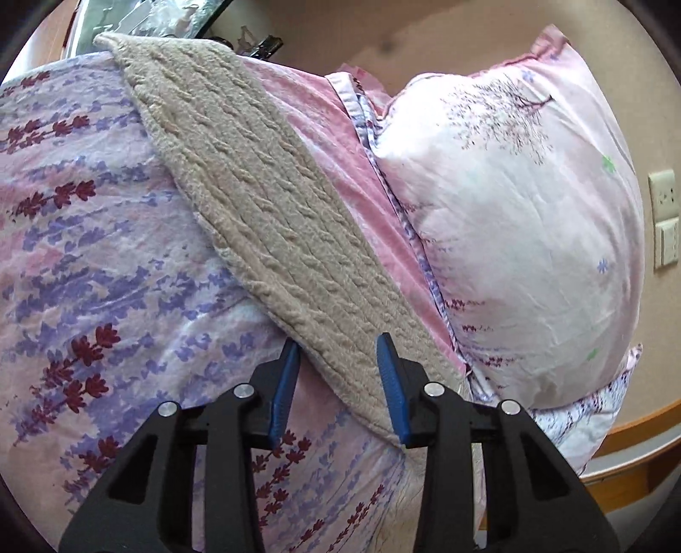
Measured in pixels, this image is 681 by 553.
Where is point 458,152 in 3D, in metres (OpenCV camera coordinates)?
(0.110, -0.117, 0.204)

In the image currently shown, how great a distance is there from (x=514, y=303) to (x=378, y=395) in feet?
0.594

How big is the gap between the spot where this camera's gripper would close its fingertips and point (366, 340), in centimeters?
4.0

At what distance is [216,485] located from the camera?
4.1cm

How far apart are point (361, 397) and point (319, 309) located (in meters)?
0.060

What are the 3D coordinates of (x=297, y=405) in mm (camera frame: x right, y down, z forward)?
(-21, 65, 122)

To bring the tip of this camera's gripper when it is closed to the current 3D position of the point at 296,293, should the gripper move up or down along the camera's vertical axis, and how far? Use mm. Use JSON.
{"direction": "up", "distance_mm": 27}

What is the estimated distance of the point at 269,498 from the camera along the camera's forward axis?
3.55 inches

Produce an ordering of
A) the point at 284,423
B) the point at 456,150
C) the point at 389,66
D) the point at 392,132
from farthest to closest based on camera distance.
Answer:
the point at 389,66 > the point at 392,132 > the point at 456,150 > the point at 284,423

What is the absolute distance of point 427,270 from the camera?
299 mm

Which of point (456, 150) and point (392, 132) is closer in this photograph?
point (456, 150)

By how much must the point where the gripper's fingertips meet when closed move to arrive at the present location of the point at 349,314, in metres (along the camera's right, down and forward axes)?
(0.006, -0.012, 0.030)

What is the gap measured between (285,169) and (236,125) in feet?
0.132

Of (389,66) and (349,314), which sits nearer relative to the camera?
(349,314)

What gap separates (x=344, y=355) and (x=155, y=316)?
10.2cm

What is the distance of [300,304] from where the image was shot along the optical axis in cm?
13.1

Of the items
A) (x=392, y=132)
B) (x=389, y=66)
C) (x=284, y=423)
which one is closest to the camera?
(x=284, y=423)

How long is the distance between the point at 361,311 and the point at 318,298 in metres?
0.039

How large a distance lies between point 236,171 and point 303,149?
5.9cm

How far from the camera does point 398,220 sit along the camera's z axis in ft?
0.853

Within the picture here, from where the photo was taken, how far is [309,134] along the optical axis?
17.8 cm

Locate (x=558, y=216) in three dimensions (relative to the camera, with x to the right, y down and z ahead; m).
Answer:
(0.217, -0.061, 0.186)

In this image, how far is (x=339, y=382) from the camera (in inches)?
5.39

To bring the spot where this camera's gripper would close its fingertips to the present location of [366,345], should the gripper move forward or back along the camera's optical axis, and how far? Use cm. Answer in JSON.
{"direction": "forward", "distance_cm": 3.5}

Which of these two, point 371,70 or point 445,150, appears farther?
point 371,70

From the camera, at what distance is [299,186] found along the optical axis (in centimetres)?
14.9

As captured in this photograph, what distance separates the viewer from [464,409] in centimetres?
6.7
